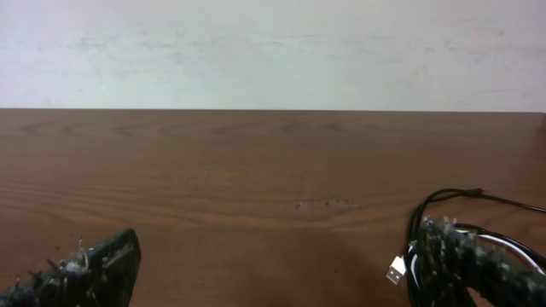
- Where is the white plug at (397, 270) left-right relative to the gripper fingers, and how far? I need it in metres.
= right by 0.124
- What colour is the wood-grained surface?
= The wood-grained surface is brown.
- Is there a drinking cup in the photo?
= No, there is no drinking cup in the photo.
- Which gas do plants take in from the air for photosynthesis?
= Plants take in carbon dioxide for photosynthesis.
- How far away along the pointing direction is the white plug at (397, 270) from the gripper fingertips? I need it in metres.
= 0.127
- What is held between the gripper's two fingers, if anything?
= Nothing
